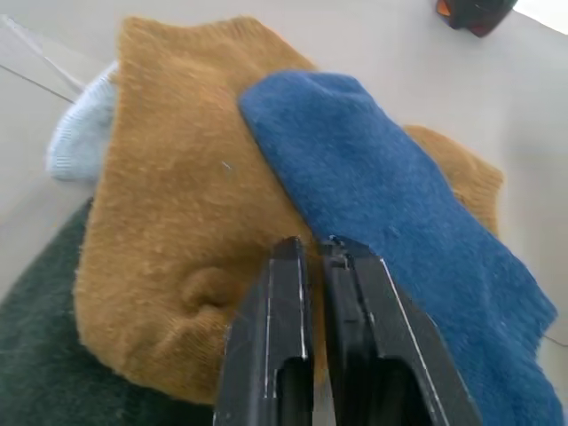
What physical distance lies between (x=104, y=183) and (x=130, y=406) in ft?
0.18

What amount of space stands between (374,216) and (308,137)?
0.109ft

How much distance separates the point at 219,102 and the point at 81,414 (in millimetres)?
97

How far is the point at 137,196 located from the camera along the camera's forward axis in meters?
0.10

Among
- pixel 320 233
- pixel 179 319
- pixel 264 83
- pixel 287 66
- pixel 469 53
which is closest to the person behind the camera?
pixel 179 319

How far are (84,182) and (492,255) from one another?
140 millimetres

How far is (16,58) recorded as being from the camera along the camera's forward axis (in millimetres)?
149

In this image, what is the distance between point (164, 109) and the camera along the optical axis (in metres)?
0.11

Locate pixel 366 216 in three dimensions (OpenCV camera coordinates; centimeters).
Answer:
(2.6, 0.1, 10.5)

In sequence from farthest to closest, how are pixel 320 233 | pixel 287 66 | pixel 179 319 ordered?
pixel 287 66
pixel 320 233
pixel 179 319

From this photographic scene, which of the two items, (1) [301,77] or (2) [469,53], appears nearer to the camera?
(1) [301,77]

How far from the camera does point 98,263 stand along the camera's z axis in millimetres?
85

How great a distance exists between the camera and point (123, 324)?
77 millimetres

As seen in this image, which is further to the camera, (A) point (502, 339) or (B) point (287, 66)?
(B) point (287, 66)

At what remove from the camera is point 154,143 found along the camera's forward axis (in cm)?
10.4

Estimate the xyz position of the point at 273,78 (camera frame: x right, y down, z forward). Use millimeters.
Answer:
(-2, -50, 130)

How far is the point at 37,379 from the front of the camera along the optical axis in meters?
0.08

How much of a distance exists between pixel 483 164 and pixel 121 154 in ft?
0.56

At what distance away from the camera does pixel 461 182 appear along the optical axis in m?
0.17

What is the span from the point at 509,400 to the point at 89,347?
111 millimetres

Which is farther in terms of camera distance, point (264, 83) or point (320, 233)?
point (264, 83)

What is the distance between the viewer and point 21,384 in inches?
3.07

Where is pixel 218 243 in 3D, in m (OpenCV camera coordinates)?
(-0.016, 0.008, 0.093)
